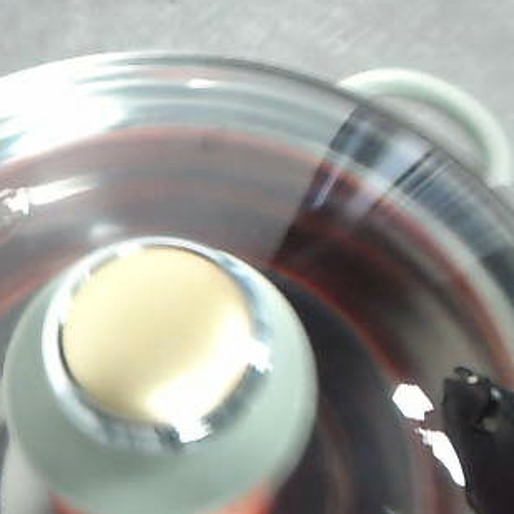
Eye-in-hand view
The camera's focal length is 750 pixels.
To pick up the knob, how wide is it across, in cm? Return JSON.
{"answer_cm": 3.8}
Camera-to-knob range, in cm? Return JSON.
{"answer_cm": 14.9}
